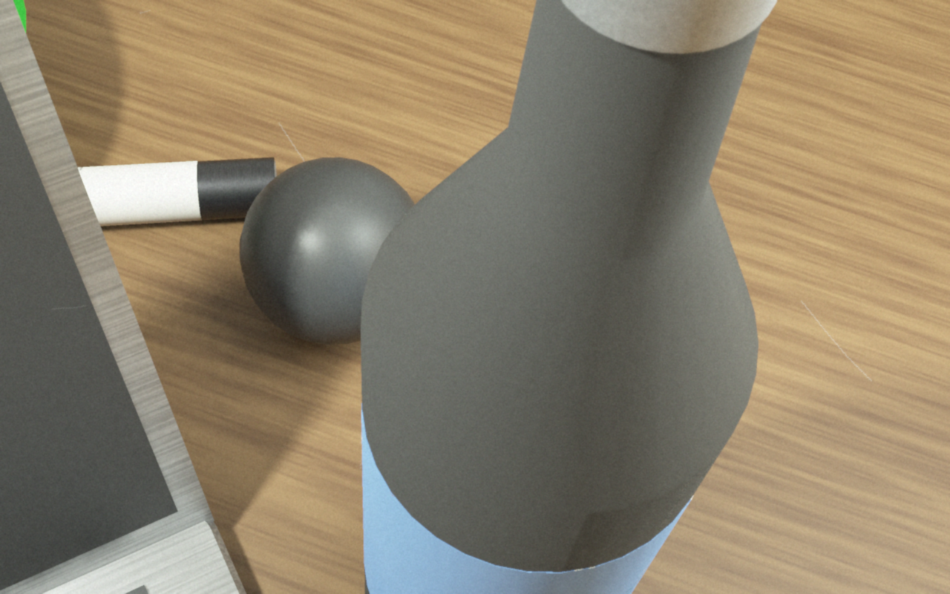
How much distance separates the camera from the ball located at [318, 245]? No need to be exact. Don't use digits. -> Forty centimetres
Is the battery located at [176, 190] or is pixel [107, 421] the farther one from the camera? -> The battery located at [176, 190]
Could you estimate how far pixel [318, 256] is from the camera? No need to be exact. Don't use digits. -> Forty centimetres
Find the depth of pixel [93, 220]. No need to be exact. Don't use digits. -> Thirty-two centimetres
